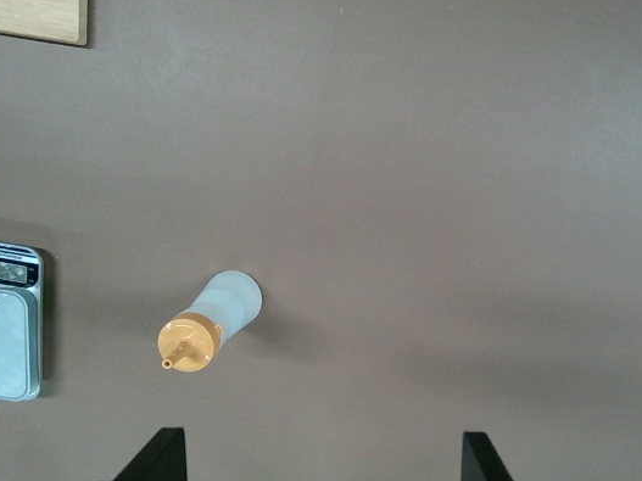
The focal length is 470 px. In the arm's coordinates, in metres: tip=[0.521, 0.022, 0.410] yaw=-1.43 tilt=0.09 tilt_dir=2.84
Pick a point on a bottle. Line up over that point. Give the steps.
Bottle: pixel (227, 305)
Where the gripper would land: (359, 251)
Gap right in the image ~ -0.138 m
Gap up in the image ~ -0.043 m
Image right, in the arm's axes = (cos(yaw), sin(yaw)) = (cos(-1.43), sin(-1.43)) = (0.140, -0.990)
Image up, in the arm's axes = (-sin(yaw), cos(yaw)) = (0.990, 0.140)
Move = gap right * image right + gap up * image up = -0.138 * (0.140, -0.990) + (-0.043) * (0.990, 0.140) = (-0.062, 0.131) m
Goal = tip + move = (0.521, 0.022) + (-0.062, 0.131) = (0.459, 0.153) m
Length of the move = sqrt((-0.062)**2 + 0.131**2) = 0.145 m
Lined up before moving (within 0.02 m)? 0.145 >= 0.02, so no
